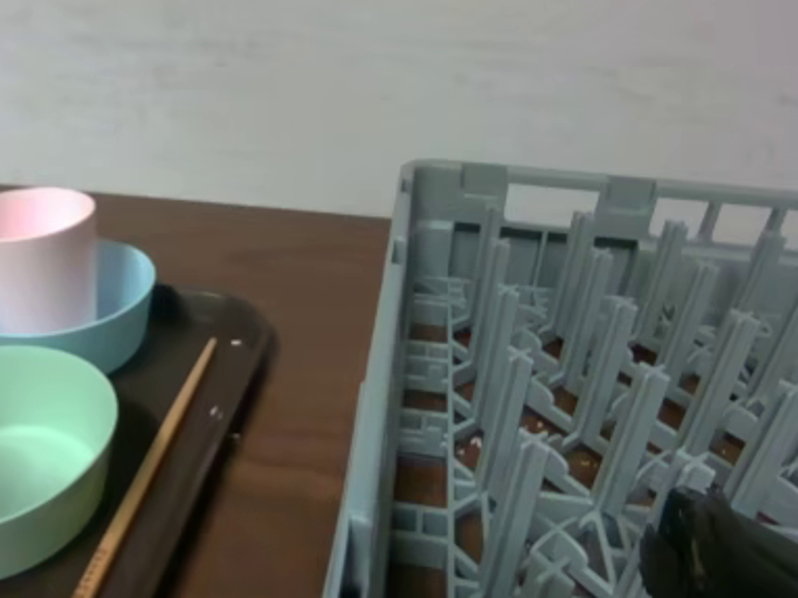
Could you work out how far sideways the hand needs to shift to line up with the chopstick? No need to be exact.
left 9cm
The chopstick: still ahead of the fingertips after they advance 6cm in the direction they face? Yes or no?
yes
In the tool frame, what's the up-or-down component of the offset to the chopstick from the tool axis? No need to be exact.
down 14cm
